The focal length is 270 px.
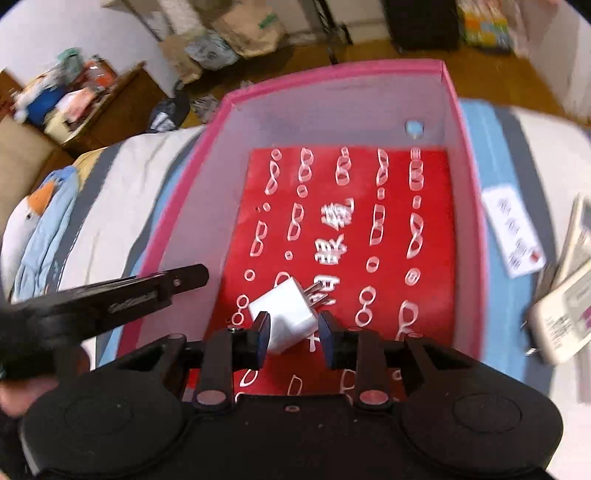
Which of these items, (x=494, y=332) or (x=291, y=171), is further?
(x=291, y=171)

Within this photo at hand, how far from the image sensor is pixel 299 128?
25.7cm

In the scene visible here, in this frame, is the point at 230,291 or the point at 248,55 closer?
the point at 230,291

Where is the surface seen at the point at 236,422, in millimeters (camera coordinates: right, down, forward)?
(-12, 35, 49)

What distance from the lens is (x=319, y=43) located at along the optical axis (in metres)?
1.257

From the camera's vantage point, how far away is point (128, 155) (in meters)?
0.537

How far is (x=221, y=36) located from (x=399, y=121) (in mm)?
1327

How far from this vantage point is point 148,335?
0.177 meters

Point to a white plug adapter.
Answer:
[286, 314]

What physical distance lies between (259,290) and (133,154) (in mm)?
522

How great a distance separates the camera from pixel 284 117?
249mm

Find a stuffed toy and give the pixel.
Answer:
[18,234]

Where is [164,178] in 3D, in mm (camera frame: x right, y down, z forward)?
(-220, -131, 419)

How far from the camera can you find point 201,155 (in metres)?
0.225

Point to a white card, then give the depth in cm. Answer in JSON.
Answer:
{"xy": [513, 229], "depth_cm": 17.9}

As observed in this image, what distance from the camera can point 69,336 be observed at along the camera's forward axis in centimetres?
9.0

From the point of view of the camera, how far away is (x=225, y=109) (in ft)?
0.785

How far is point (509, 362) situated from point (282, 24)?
5.230ft

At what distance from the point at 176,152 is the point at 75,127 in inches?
27.35

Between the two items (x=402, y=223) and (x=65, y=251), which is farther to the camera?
(x=65, y=251)
